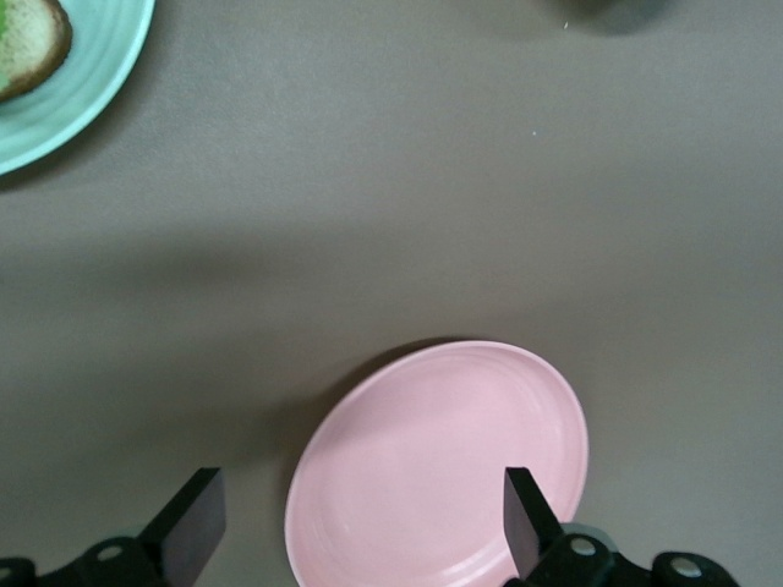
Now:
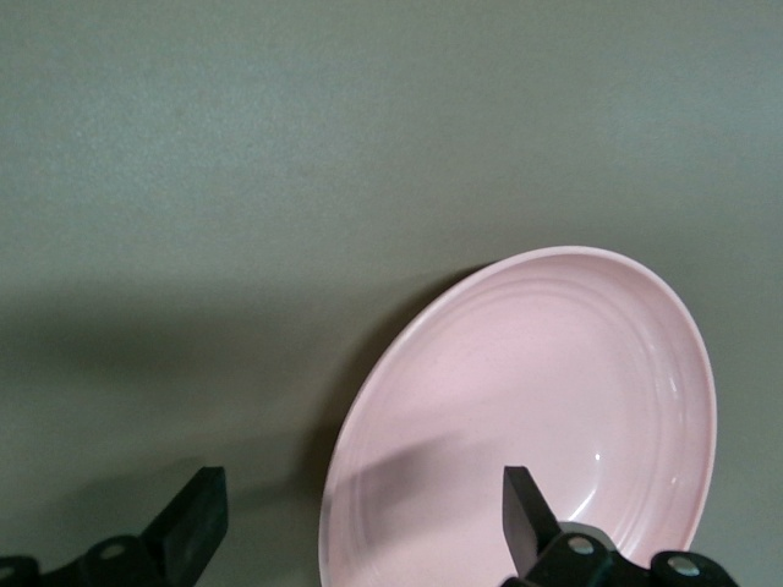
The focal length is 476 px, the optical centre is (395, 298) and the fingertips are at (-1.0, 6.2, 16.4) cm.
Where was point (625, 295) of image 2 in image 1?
[534, 375]
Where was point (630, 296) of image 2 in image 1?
[537, 376]
